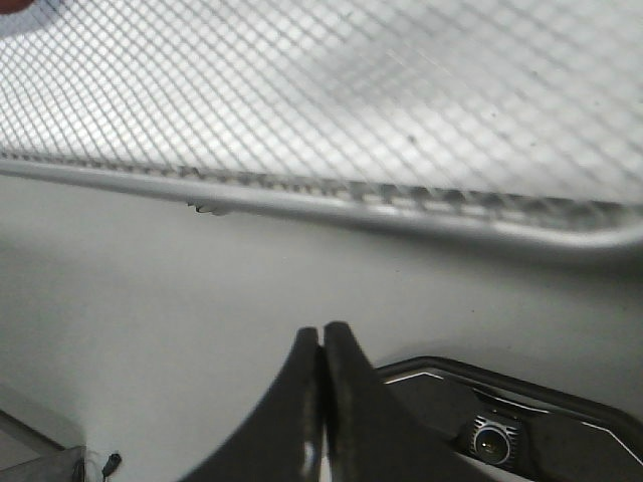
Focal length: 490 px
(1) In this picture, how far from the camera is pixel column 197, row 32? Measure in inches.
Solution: 10.2
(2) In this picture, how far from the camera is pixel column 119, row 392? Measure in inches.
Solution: 48.3
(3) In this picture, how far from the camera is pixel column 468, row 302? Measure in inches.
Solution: 33.4
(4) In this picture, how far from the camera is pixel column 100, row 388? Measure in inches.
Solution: 49.5
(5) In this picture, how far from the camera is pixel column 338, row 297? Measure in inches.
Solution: 36.4
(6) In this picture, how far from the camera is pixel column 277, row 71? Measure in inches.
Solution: 9.0
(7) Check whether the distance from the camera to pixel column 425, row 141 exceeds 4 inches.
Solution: yep
